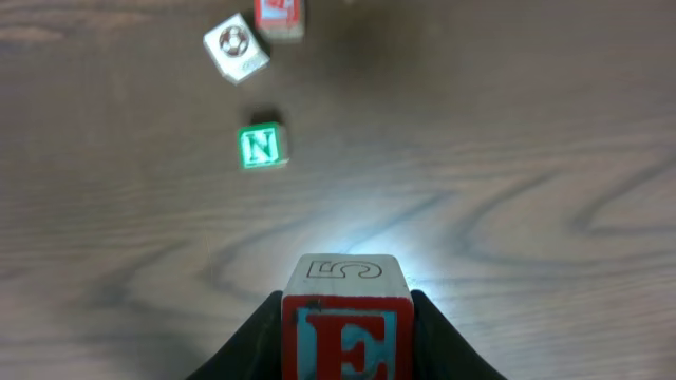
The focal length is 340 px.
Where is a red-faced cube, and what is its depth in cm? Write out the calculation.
Location: (345, 301)
Opposite edges: (282, 317), (413, 317)
Apparent size = 413 − 282 = 131 px
Real size ≈ 2.8 cm
Depth = focal length × real size ÷ apparent size = 340 × 2.8 ÷ 131 = 7.3 cm
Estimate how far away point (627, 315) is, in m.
0.275
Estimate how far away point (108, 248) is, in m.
0.290
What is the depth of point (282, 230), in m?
0.281
